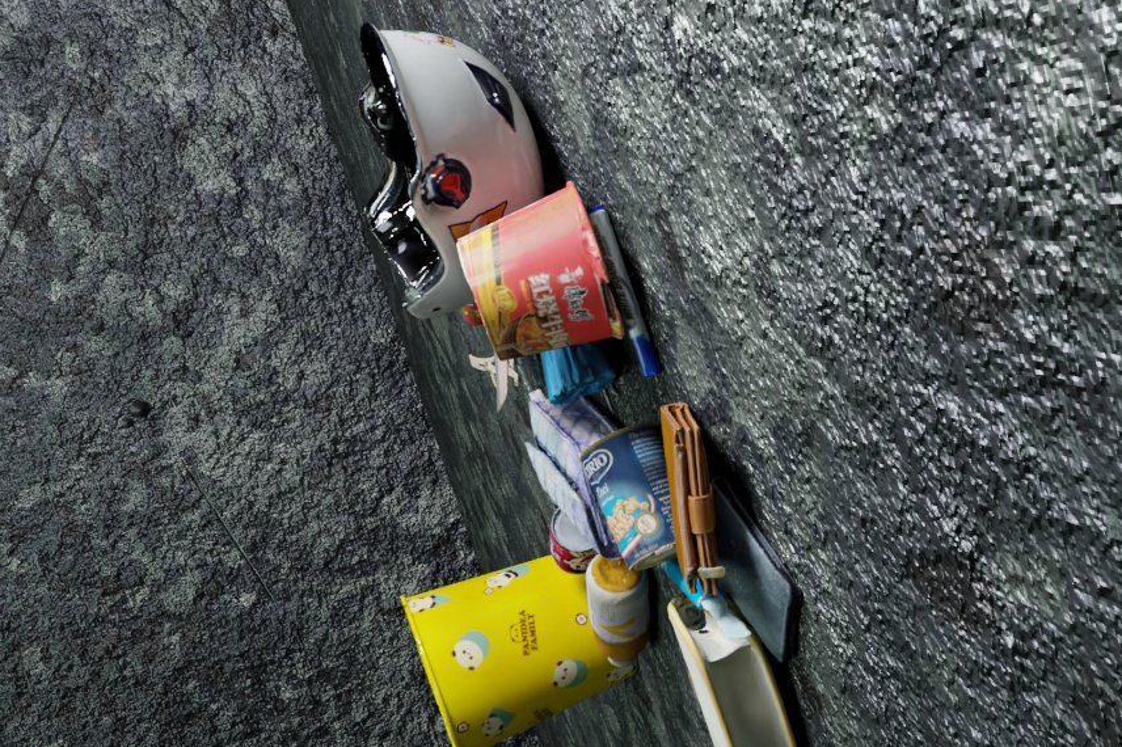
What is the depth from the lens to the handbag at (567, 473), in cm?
126.1
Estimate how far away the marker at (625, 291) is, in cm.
98.5
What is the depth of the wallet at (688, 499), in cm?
91.8
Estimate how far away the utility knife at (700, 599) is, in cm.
97.3
